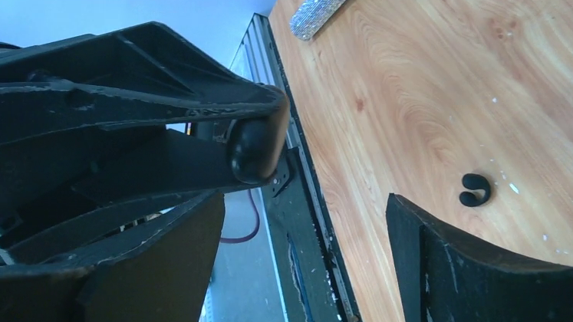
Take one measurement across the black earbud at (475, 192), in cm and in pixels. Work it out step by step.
Actual size: about 2.5 cm
Edges: (473, 206), (478, 175)
Size in pixels = sqrt((478 - 473)^2 + (206 - 175)^2) = 31 px
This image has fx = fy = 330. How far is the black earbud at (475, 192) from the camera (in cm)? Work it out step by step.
Depth = focal length * actual size / size in pixels = 330 * 2.5 / 31 = 26.6 cm
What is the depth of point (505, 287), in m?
0.05
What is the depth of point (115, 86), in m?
0.14
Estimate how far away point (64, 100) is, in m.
0.12
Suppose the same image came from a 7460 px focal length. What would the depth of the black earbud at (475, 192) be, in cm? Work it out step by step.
Depth = focal length * actual size / size in pixels = 7460 * 2.5 / 31 = 601.6 cm
